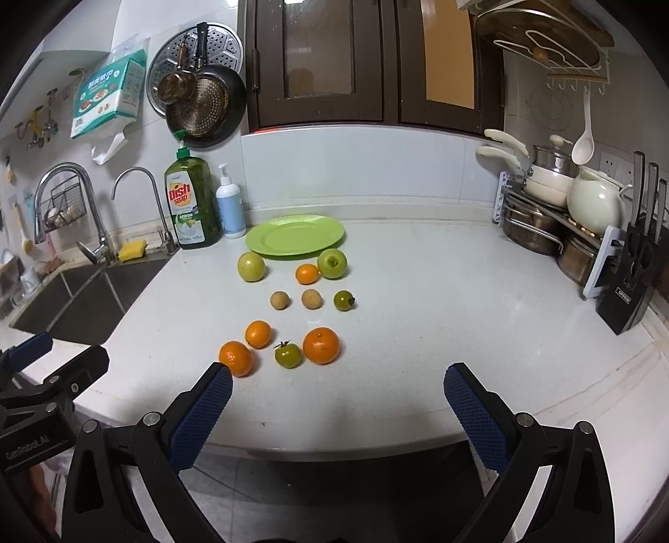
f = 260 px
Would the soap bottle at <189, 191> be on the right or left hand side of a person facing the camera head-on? right
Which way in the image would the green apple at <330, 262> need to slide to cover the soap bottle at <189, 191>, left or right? left
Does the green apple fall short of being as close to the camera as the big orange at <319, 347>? yes
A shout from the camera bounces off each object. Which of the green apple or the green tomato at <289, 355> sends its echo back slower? the green apple
